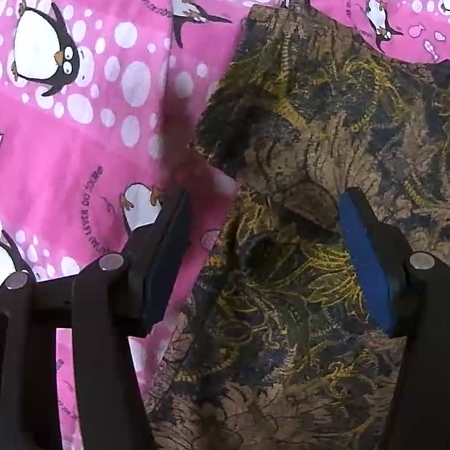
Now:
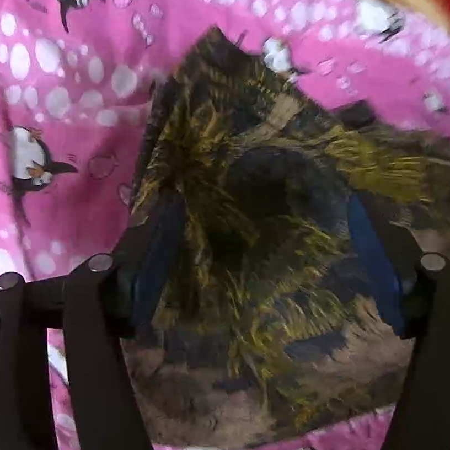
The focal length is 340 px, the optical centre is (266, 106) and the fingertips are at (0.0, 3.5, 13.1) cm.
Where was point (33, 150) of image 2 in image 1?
[187, 5]
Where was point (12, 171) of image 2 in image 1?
[171, 8]
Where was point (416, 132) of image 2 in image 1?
out of view
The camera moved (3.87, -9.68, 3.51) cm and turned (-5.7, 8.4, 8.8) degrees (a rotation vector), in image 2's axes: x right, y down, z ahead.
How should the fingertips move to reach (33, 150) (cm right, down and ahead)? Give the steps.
Same point in image 1: (187, 5)
Lens distortion: too large to triangulate
Depth by eye ≈ 15.3 cm
Right of the camera ≈ -12.8 cm
Down from the camera ≈ 2.4 cm
From the fingertips = (right, down, depth) - fingertips = (-12.8, 2.4, 15.3) - (0.0, 3.5, 13.1) = (-12.8, -1.1, 2.2) cm
Between the fingers? no
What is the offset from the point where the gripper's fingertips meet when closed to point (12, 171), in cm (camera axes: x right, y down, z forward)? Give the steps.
Same point in image 1: (171, 8)
Lens distortion: too large to triangulate
Depth by eye ≈ 13.5 cm
Right of the camera ≈ -13.0 cm
Down from the camera ≈ 3.3 cm
From the fingertips = (right, down, depth) - fingertips = (-13.0, 3.3, 13.5) - (0.0, 3.5, 13.1) = (-13.0, -0.2, 0.4) cm
Between the fingers? no
